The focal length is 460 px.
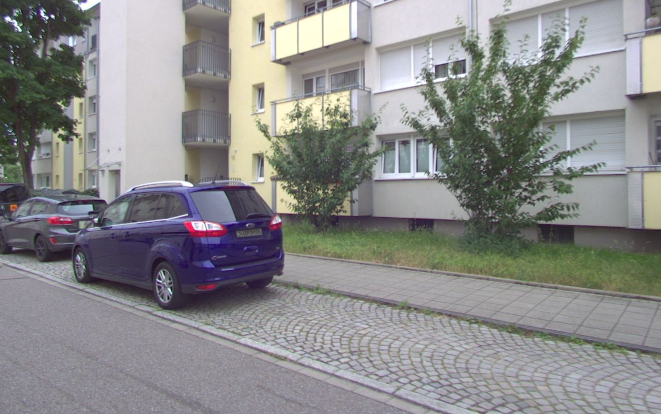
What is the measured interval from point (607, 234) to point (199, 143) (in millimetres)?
14280

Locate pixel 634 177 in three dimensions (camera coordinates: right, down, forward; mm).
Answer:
(6324, -610, 9684)

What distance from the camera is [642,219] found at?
961 cm

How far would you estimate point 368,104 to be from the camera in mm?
14712

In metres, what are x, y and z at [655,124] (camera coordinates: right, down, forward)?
(7.48, -1.85, 10.65)

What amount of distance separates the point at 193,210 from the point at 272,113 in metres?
12.4

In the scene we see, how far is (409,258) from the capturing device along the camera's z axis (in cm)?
904

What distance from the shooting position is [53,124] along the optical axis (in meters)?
25.8

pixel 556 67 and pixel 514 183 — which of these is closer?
pixel 556 67

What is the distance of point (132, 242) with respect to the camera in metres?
6.53

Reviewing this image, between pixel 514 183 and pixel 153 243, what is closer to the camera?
pixel 153 243

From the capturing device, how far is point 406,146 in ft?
53.8

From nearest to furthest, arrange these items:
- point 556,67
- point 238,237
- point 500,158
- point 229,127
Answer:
point 238,237
point 556,67
point 500,158
point 229,127

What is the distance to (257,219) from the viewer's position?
6.30 meters

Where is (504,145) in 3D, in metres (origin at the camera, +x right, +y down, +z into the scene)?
(3.92, -1.35, 10.36)

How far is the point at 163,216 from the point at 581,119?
10016 mm

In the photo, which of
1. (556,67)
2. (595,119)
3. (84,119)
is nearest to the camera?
(556,67)

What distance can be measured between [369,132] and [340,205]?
2322mm

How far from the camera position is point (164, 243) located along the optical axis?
5.97 metres

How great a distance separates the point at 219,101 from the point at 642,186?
17.5 meters

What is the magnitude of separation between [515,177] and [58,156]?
132 ft

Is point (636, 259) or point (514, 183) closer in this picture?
point (636, 259)

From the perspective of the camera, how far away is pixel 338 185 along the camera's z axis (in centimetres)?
1245
